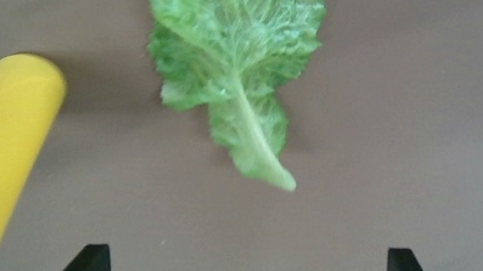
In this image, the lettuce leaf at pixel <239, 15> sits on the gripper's left.
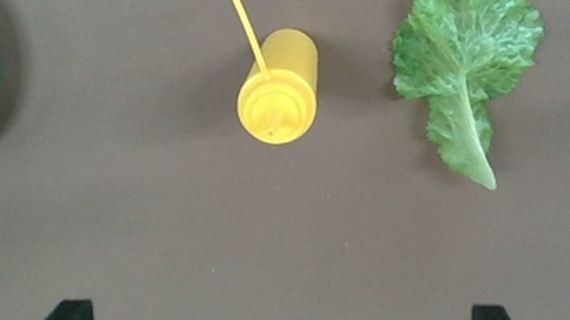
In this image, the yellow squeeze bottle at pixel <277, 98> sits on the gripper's left.
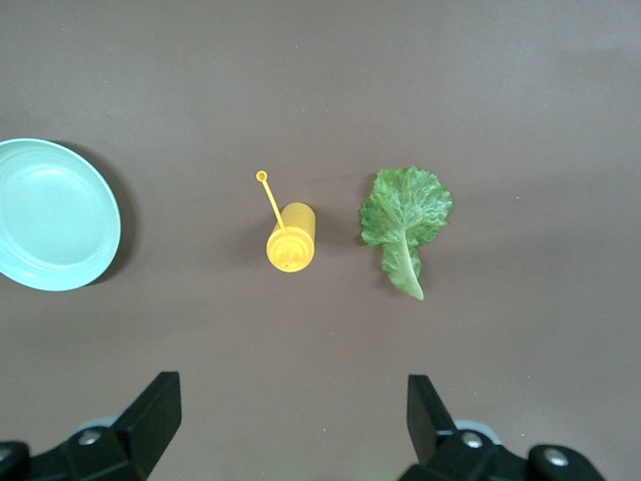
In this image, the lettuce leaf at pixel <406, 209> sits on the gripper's right.
